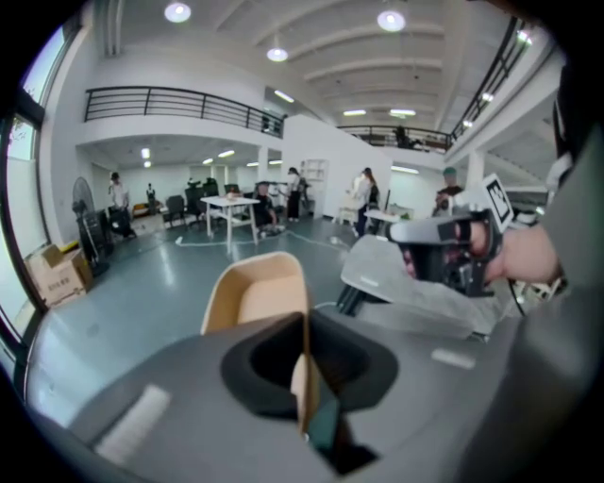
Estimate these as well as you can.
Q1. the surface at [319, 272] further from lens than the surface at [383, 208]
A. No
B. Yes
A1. A.

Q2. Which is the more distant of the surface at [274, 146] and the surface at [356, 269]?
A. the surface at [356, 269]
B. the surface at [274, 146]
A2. B.

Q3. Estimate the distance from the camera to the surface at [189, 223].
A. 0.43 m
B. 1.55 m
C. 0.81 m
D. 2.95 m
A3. D.

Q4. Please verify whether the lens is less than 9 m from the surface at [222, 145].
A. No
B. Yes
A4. B.

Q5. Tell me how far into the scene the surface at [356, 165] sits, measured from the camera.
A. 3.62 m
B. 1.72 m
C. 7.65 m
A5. A.

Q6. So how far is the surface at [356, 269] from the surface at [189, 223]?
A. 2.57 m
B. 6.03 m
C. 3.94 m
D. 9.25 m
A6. C.

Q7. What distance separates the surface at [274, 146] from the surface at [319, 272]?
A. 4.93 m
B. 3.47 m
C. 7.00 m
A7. A.

